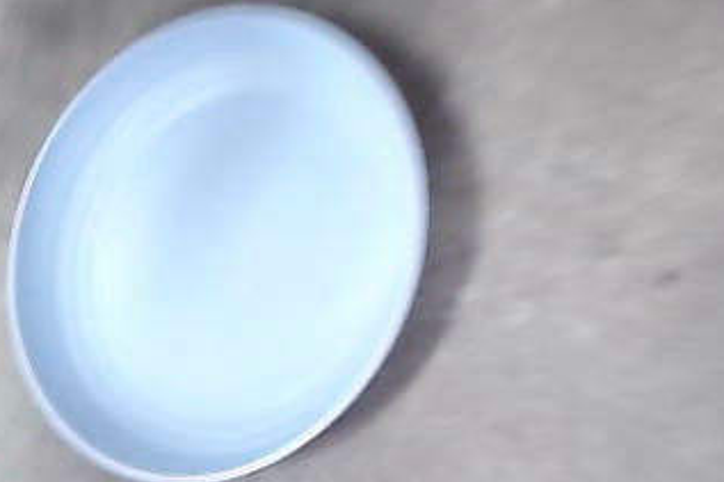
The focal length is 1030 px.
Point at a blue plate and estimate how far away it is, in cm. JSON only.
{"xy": [222, 222], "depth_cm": 44.4}
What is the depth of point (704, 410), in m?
0.350
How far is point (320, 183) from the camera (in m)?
0.427
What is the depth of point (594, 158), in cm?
38.4
